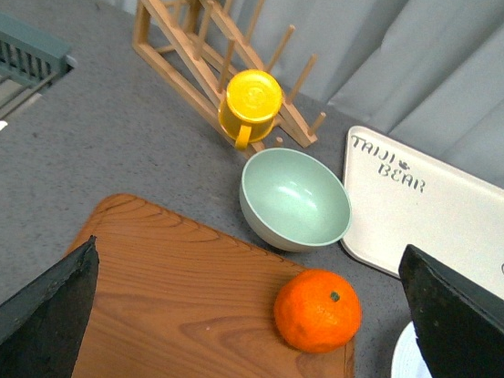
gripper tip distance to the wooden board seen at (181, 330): 26 cm
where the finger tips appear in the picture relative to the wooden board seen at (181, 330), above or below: above
